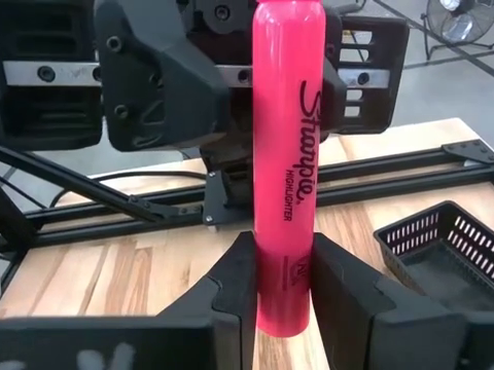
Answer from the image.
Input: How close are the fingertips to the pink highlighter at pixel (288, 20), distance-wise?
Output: I estimate 0.066 metres.
